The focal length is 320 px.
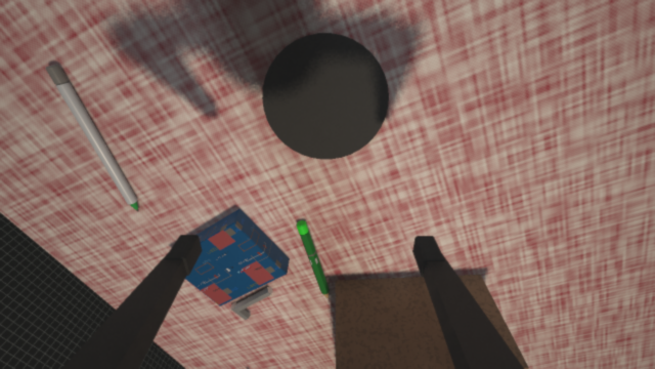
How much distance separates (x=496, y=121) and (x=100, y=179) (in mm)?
329

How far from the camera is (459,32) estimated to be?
20.8 centimetres

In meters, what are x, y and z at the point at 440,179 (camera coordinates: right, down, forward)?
(0.096, -0.004, 0.267)

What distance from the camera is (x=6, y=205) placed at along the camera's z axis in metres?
0.289

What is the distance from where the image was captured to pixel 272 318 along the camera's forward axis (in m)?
0.367

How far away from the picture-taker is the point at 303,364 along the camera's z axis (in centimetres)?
41.6

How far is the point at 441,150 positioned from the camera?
0.829ft

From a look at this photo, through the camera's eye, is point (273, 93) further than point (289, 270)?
No

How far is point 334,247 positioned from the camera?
1.013 feet

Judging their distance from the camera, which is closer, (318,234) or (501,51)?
(501,51)

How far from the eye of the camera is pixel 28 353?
555mm

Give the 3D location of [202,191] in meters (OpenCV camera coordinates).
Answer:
(-0.110, 0.006, 0.277)

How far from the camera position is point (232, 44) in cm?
21.5

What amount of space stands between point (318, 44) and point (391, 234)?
0.585 ft

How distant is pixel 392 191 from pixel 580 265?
215mm

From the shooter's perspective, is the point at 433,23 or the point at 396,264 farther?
the point at 396,264

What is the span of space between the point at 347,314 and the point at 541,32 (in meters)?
0.268
